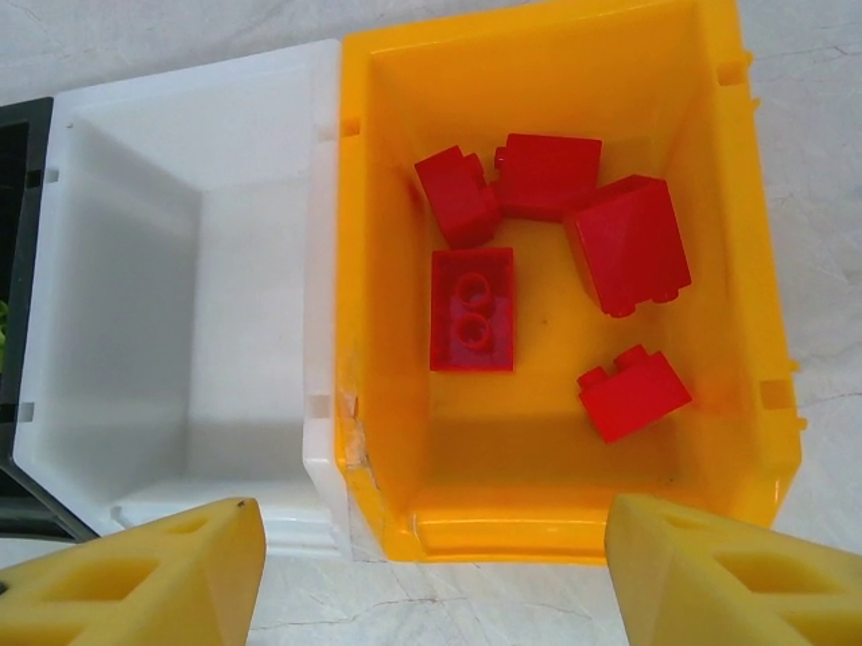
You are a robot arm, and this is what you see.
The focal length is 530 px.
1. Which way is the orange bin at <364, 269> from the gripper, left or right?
Left.
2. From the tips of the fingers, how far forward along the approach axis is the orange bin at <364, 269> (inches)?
3.3in.
